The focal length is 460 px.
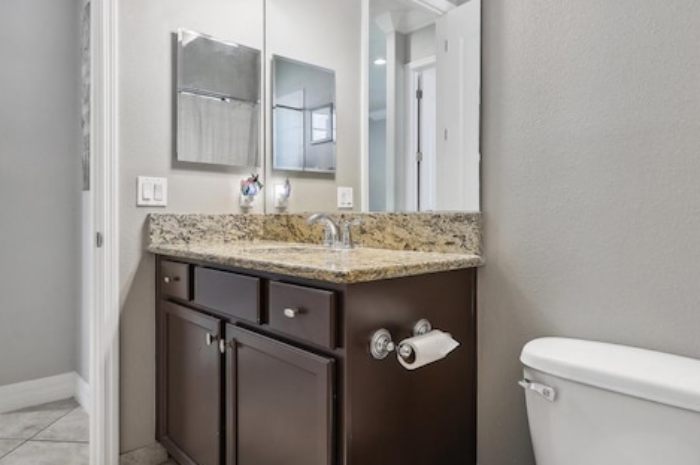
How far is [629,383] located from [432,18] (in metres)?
1.17

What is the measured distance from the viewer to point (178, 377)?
1.69m

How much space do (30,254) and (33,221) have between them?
6.7 inches

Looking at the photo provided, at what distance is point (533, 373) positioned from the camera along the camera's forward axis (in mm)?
1081

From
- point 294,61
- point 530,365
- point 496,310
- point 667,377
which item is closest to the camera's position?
point 667,377

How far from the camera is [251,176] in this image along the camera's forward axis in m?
2.06

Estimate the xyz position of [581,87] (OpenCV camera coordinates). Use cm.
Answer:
(58, -37, 116)

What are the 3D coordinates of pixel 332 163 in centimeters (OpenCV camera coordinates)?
(-8, -29, 195)

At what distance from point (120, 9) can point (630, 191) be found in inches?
69.6

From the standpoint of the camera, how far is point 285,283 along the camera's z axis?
1193mm

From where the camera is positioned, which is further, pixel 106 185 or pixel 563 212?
pixel 106 185

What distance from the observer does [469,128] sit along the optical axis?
1397mm

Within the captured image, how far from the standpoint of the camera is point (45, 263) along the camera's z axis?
2.43 metres

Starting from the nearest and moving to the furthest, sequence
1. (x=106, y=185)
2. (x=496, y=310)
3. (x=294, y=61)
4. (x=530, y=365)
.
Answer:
(x=530, y=365), (x=496, y=310), (x=106, y=185), (x=294, y=61)

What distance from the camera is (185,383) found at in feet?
5.37

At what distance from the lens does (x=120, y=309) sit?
5.67ft

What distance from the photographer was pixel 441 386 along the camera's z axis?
1.28 m

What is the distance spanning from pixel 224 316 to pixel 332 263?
0.46 meters

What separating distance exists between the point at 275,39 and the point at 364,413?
1.68 m

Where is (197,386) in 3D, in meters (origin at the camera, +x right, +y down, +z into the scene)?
(-0.51, 0.52, 1.57)

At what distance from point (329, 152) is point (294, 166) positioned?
20 cm

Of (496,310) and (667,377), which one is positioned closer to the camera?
(667,377)

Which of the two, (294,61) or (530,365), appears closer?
(530,365)
